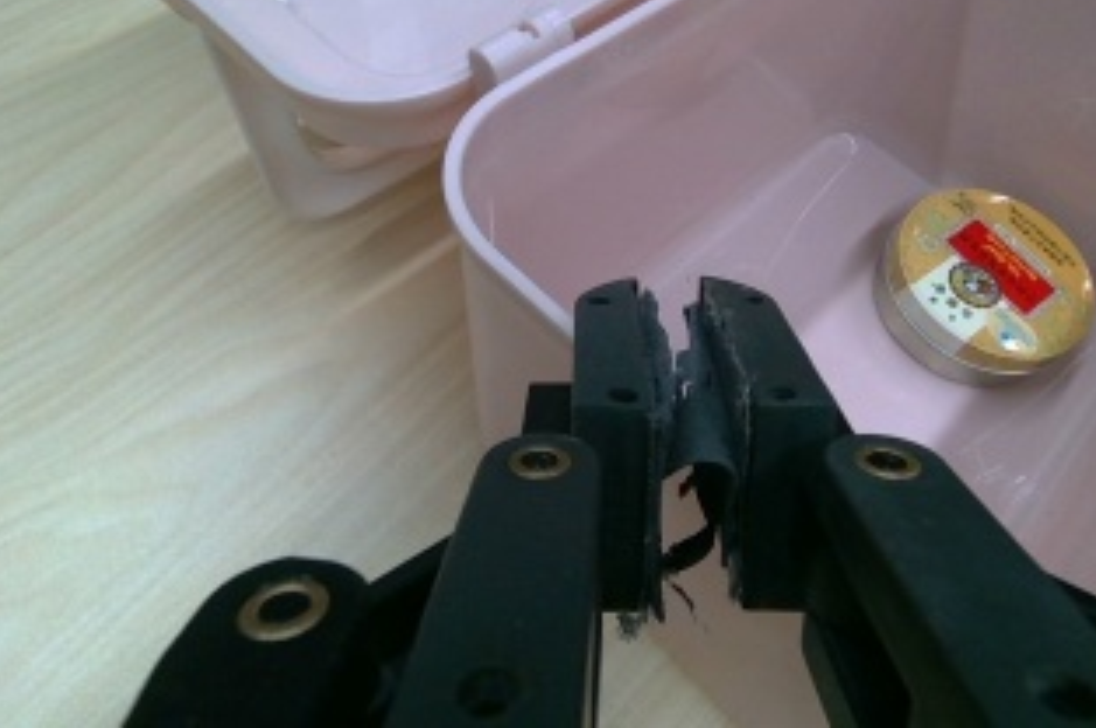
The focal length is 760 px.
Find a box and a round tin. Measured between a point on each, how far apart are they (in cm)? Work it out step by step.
Box: pixel (1066, 50), depth ≈ 24.0 cm
Round tin: pixel (985, 292), depth ≈ 25.5 cm
Offset across the image ≈ 7.9 cm
Depth offset = 25.5 - 24.0 = 1.5 cm
Distance = √(offset across the image² + depth offset²) = √(7.9² + 1.5²) = 8.0 cm
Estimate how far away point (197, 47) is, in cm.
30.0
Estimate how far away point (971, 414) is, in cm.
25.8
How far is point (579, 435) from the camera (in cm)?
8.0
